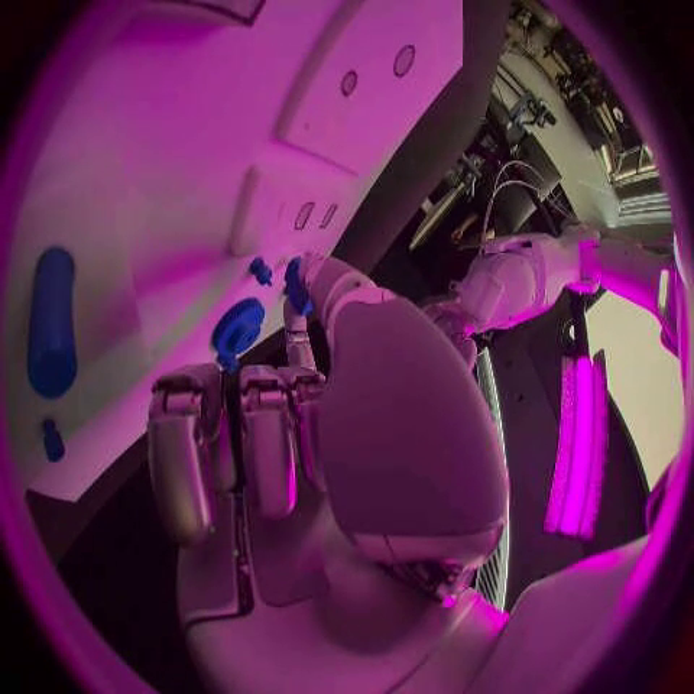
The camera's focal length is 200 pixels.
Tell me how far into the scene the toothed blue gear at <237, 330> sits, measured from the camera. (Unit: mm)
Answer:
roughly 175 millimetres
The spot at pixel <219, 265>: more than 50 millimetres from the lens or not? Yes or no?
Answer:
yes
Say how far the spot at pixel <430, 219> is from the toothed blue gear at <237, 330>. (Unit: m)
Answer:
roughly 1.539 metres
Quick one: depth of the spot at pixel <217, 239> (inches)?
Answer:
roughly 3.8 inches
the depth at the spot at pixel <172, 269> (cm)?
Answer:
roughly 8.1 centimetres
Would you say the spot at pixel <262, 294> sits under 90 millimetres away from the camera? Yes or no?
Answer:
no
